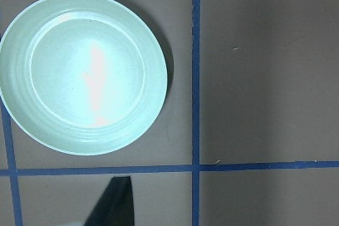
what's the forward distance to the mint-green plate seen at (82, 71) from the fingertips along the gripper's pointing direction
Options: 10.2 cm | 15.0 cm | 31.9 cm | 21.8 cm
31.9 cm
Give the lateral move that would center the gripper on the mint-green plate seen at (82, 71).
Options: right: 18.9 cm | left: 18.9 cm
left: 18.9 cm
